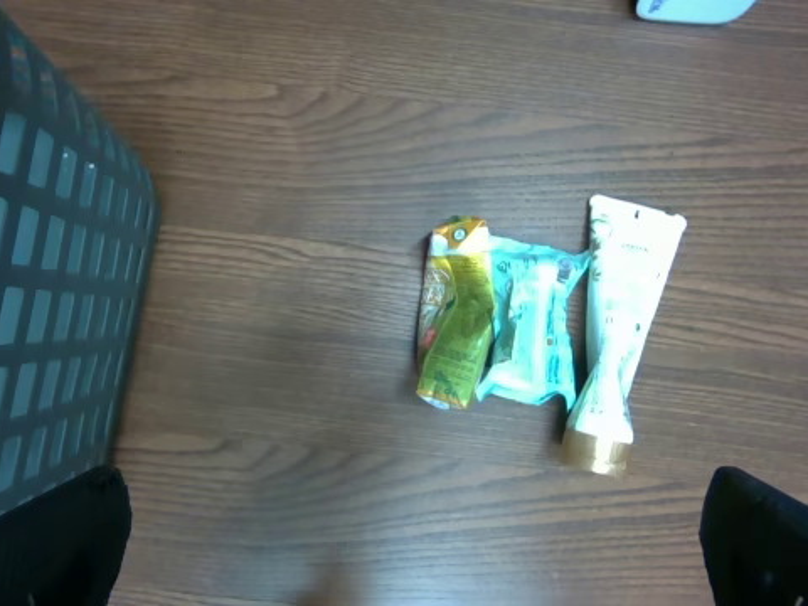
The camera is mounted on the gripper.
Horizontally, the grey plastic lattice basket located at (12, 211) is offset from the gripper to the left.
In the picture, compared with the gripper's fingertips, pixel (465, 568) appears lower.
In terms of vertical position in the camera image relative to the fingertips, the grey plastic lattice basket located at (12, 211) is further up.
